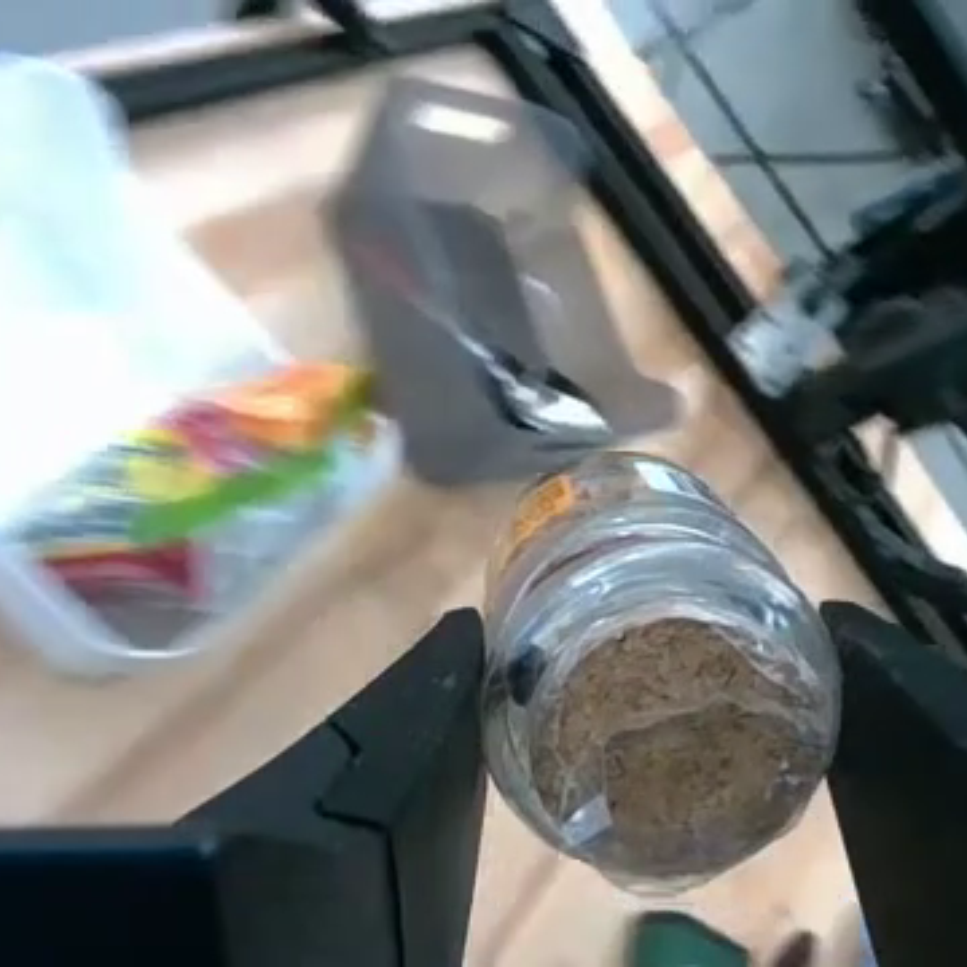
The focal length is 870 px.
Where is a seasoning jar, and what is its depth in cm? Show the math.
Pixel: (662, 662)
Endpoints: (497, 783), (777, 566)
Apparent size = sqrt((777 - 497)^2 + (783 - 566)^2) = 354 px
Actual size ≈ 3.8 cm
Depth = focal length * actual size / apparent size = 870 * 3.8 / 354 = 9.3 cm
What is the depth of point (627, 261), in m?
0.630
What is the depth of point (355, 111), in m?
0.515
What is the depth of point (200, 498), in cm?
26.4
